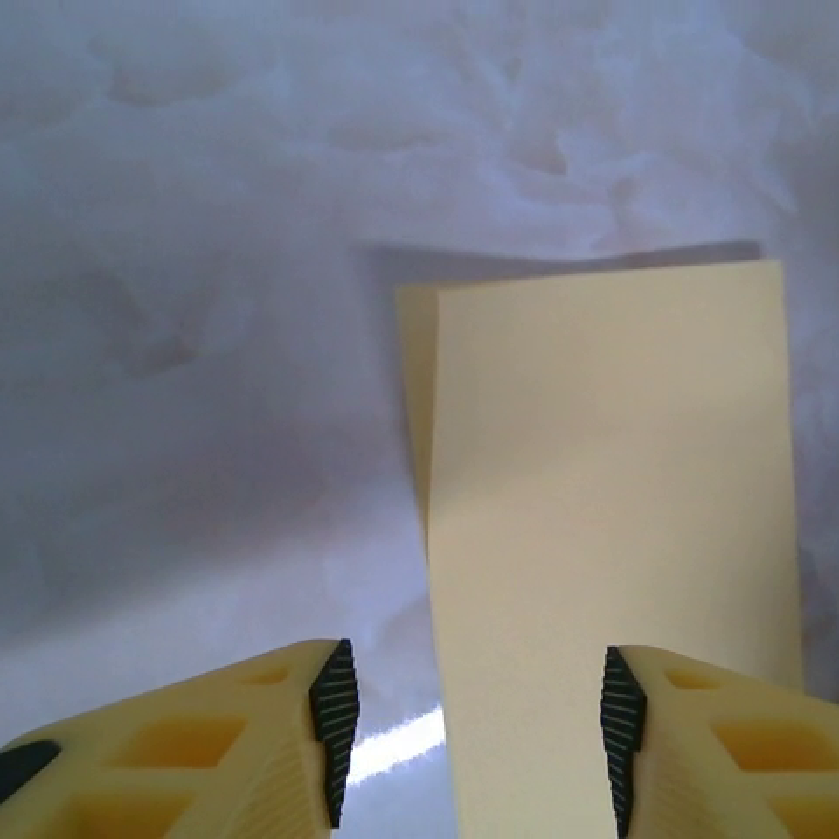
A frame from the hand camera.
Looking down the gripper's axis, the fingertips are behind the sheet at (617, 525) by 6.5 cm.
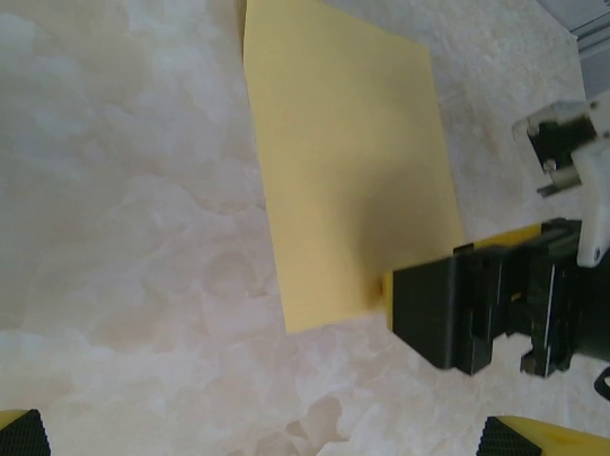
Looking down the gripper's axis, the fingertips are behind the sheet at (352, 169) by 20.7 cm.
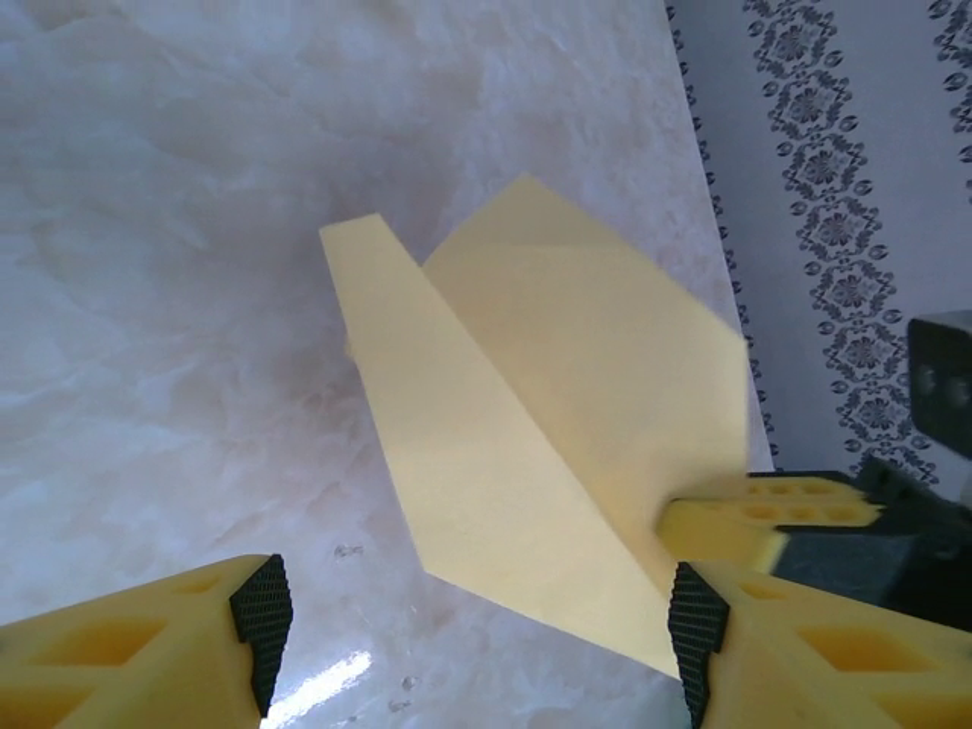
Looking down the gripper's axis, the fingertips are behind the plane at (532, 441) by 7.7 cm.
